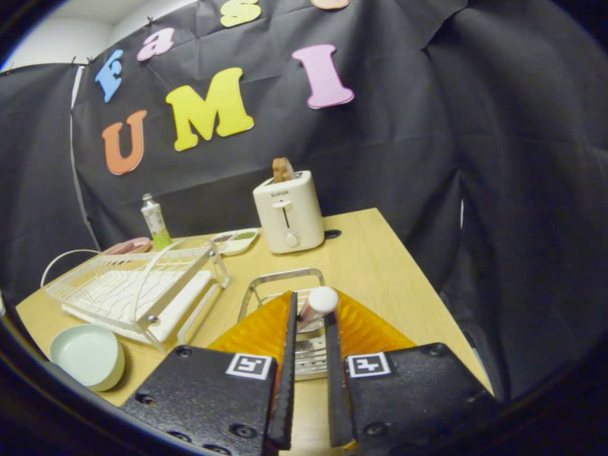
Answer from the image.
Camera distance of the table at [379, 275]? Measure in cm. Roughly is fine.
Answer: 33 cm
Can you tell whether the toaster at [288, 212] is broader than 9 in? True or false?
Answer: false
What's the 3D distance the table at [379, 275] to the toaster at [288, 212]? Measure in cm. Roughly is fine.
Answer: 22 cm
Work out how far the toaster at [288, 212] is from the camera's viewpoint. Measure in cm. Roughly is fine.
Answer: 46 cm
